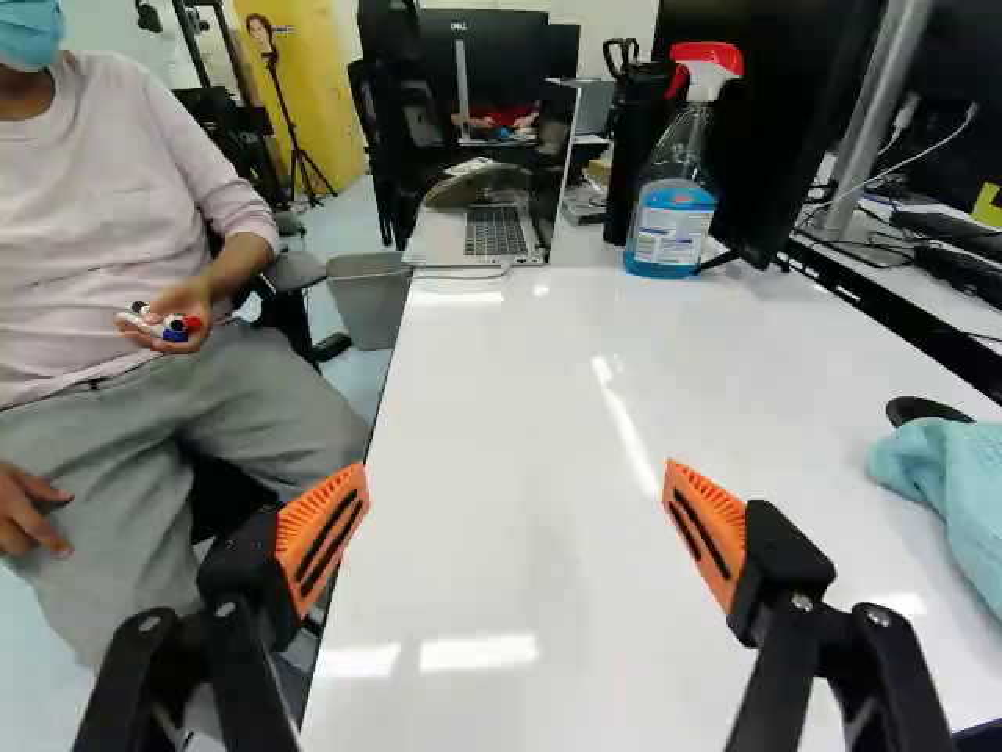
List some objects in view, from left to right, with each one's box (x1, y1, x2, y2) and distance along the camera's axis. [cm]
black office chair: [186, 230, 326, 544], 61.8 cm
black tripod: [266, 55, 338, 207], 344.3 cm
gray trash bin: [327, 252, 412, 351], 153.2 cm
black office chair: [348, 0, 459, 251], 123.2 cm
silver laptop: [402, 86, 581, 266], 71.6 cm
black computer monitor: [420, 9, 550, 108], 154.3 cm
black keyboard: [465, 205, 528, 257], 66.4 cm
black computer monitor: [546, 24, 581, 78], 267.2 cm
black water bottle: [603, 61, 678, 246], 52.6 cm
blue spray bottle: [623, 42, 744, 279], 48.7 cm
black computer monitor: [653, 0, 881, 269], 37.8 cm

